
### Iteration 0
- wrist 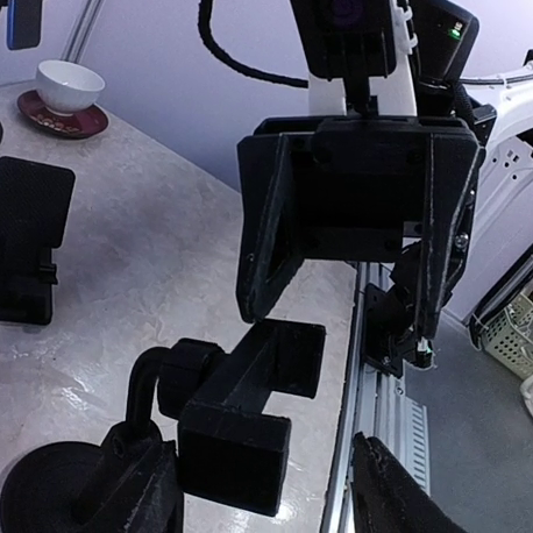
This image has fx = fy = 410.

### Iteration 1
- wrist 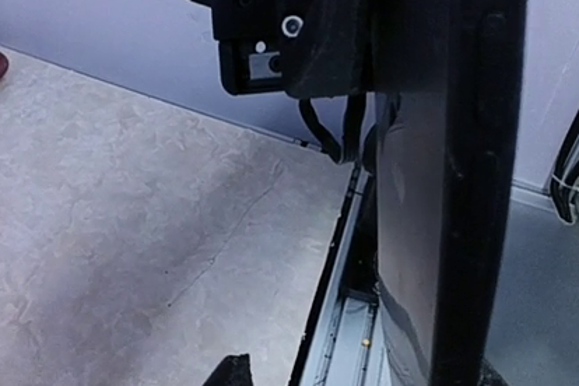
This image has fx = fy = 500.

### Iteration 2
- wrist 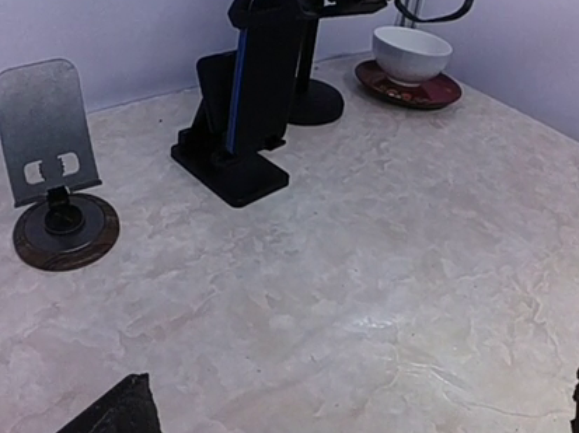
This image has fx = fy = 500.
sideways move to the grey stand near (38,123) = Left: 23.2 centimeters
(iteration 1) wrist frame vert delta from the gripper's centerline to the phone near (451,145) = Up: 6.0 centimeters
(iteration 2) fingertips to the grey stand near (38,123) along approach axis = 22.4 centimeters
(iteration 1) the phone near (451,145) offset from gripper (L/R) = Right: 1.1 centimeters
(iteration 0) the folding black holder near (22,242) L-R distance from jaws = Left: 19.5 centimeters
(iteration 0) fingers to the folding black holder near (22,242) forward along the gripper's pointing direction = 21.0 centimeters
